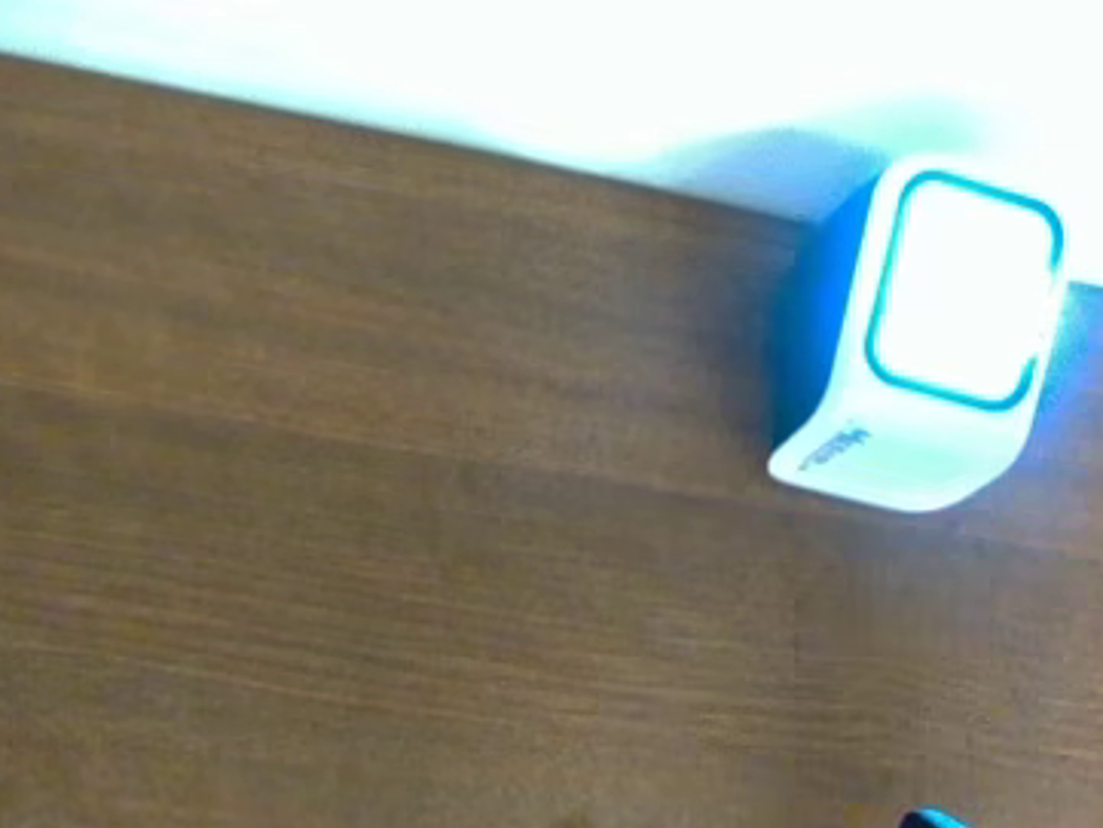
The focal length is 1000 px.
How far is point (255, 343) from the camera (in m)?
0.41
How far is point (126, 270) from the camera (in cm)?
40.8
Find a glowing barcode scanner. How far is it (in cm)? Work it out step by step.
Position in the image: (930, 282)
Edges: (874, 502), (956, 173)
Apparent size = √((956 − 874)² + (502 − 173)²) = 339 px
Physical size ≈ 13.7 cm
Depth = focal length × physical size / apparent size = 1000 × 13.7 / 339 = 40.4 cm
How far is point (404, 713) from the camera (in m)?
0.38
